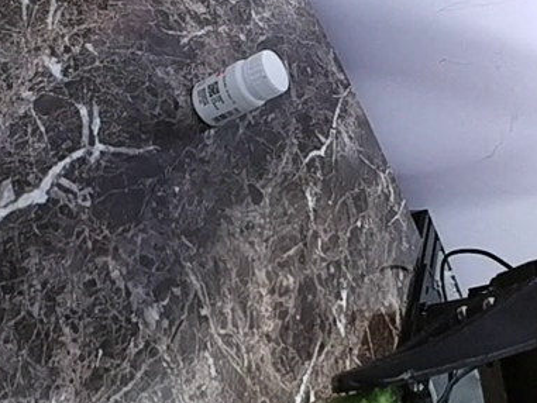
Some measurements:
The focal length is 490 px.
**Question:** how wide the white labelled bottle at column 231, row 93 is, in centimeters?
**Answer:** 3.0cm

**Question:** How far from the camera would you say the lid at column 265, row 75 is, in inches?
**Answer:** 11.1in

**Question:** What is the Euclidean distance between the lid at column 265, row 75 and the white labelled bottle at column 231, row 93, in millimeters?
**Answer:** 25mm

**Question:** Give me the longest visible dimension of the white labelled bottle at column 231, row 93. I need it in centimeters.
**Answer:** 6.4cm

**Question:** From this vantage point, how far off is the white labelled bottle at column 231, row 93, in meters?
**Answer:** 0.292m

